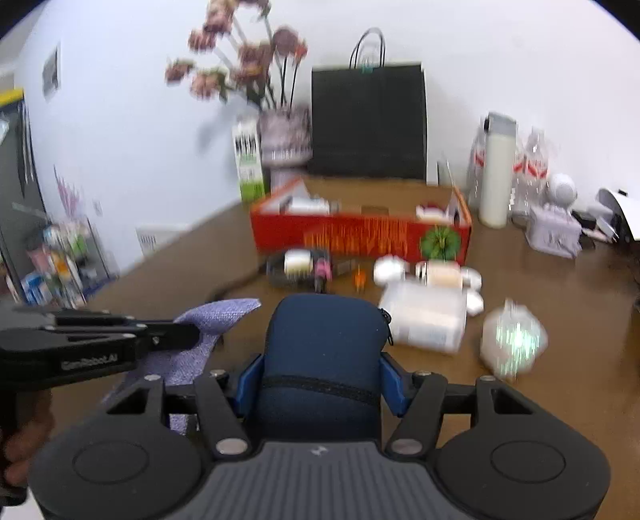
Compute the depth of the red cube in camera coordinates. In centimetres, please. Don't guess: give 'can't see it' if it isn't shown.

can't see it

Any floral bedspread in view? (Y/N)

N.

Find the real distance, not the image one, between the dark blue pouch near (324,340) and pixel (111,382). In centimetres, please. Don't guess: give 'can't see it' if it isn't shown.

Approximately 27.6 centimetres.

